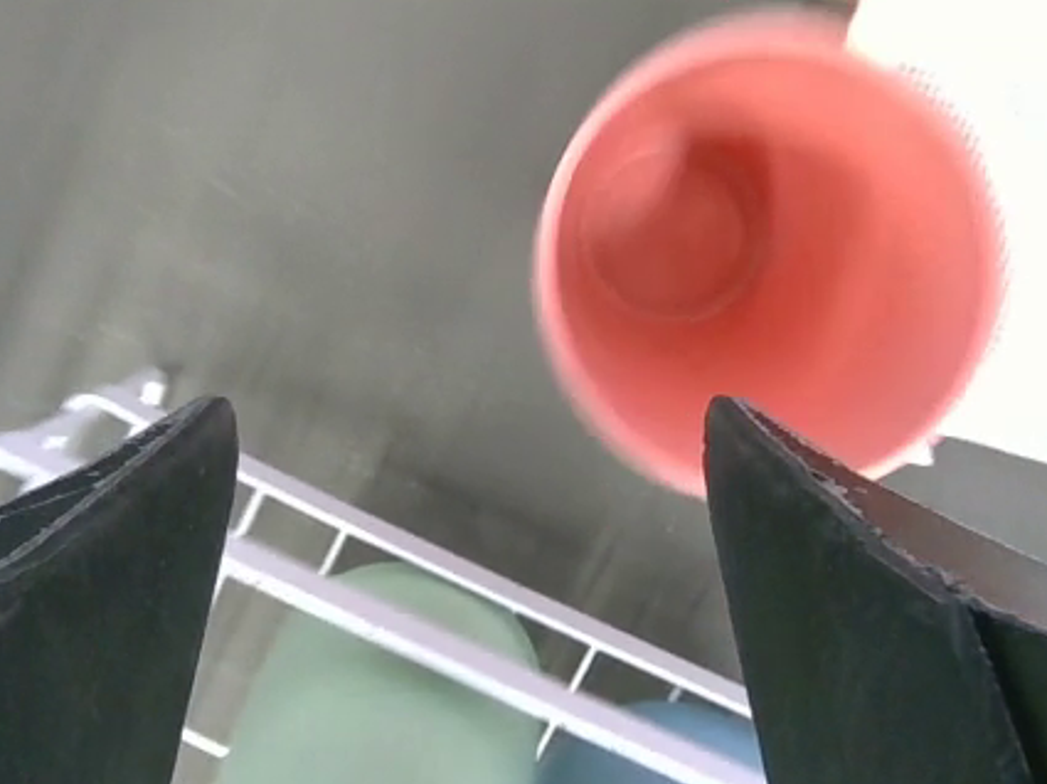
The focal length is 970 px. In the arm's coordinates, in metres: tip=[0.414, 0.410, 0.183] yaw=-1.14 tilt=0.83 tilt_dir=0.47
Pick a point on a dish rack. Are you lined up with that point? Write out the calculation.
Dish rack: pixel (30, 457)
Spot straight below the gripper: (496, 328)
Offset right in the picture: about -0.100 m
Offset up in the picture: about -0.020 m
Picture right, in the arm's axes = (cos(yaw), sin(yaw)) = (cos(-1.14), sin(-1.14)) = (0.418, -0.909)
Picture up, in the arm's axes = (-sin(yaw), cos(yaw)) = (0.909, 0.418)
Move = offset right * picture right + offset up * picture up = -0.100 * (0.418, -0.909) + (-0.020) * (0.909, 0.418) = (-0.060, 0.083) m
New position = tip + move = (0.414, 0.410) + (-0.060, 0.083) = (0.354, 0.493) m
Length of the move = sqrt((-0.060)^2 + 0.083^2) = 0.102 m
Lined up (within 0.02 m)? 0.102 >= 0.02, so no
